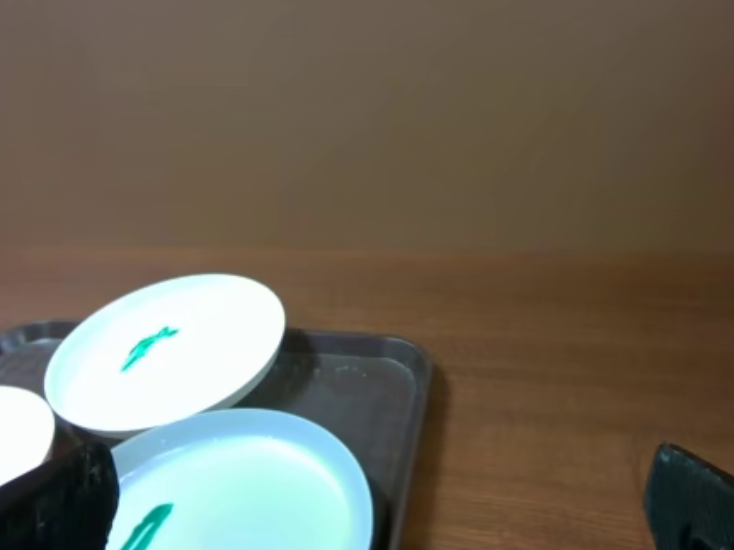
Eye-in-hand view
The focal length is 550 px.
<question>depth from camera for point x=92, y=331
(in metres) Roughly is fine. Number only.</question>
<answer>0.47</answer>
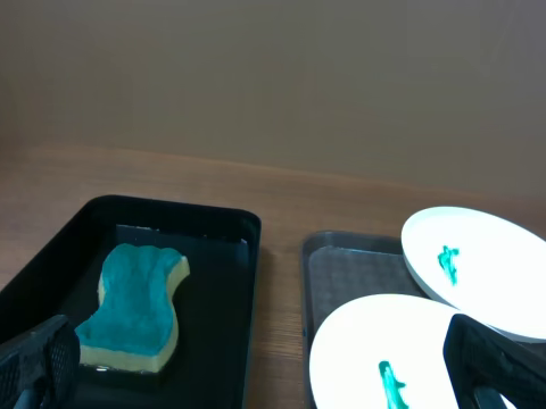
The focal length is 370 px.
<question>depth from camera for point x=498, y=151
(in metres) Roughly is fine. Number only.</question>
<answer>0.60</answer>
